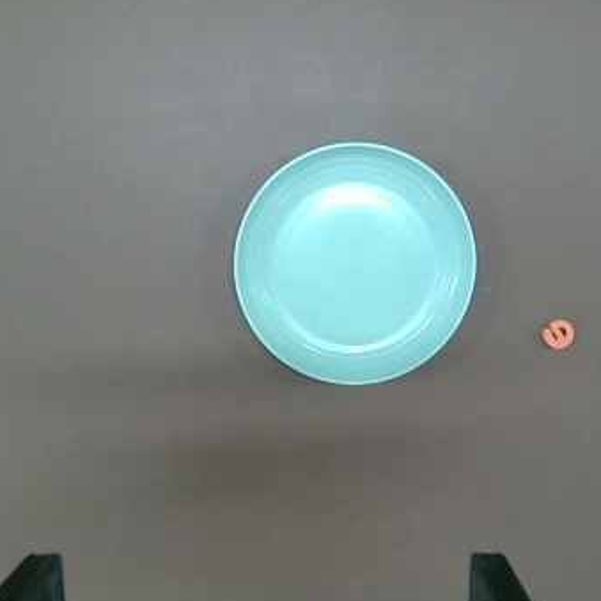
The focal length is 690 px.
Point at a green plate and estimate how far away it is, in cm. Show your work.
Pixel: (355, 249)
Endpoints: (234, 264), (476, 264)
Apparent size = 476 - 234 = 242 px
Real size ≈ 19.7 cm
Depth = focal length · real size / apparent size = 690 · 19.7 / 242 = 56.2 cm
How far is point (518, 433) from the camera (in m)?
0.611
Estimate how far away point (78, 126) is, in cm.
55.8
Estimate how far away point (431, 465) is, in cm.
61.1
